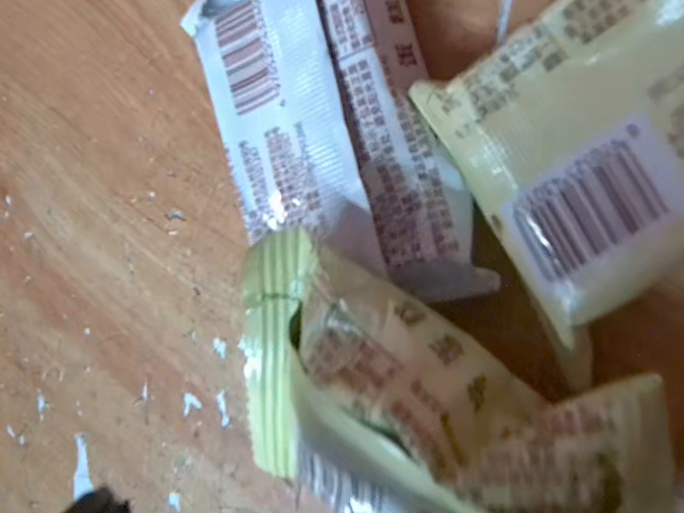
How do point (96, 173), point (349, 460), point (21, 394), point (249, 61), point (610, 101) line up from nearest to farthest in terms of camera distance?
point (610, 101) < point (349, 460) < point (249, 61) < point (96, 173) < point (21, 394)

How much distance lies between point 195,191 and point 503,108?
104 millimetres

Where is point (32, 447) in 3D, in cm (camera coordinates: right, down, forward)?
(-9.5, 5.3, 23.9)

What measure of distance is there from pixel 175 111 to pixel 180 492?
95mm

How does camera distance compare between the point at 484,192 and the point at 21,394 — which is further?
the point at 21,394

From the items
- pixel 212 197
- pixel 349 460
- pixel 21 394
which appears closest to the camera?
pixel 349 460

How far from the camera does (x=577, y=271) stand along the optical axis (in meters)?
0.105

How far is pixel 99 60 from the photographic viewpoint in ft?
0.683

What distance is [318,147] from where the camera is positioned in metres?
0.136

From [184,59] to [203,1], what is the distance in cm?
3.8

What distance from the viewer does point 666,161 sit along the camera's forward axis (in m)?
0.095

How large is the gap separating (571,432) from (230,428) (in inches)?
3.94

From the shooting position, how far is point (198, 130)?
0.185m

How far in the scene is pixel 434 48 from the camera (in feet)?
0.449

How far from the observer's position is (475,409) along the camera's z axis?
117mm

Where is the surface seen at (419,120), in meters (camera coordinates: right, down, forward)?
(0.015, -0.024, 0.124)

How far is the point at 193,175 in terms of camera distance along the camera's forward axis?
18.7cm

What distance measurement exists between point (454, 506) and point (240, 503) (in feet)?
0.286

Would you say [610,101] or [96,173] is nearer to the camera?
[610,101]

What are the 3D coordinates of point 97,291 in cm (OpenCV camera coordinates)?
(-7.1, 0.8, 21.5)

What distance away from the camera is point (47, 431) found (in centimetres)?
23.4

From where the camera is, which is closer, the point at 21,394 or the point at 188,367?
the point at 188,367

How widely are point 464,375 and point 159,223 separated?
109 mm
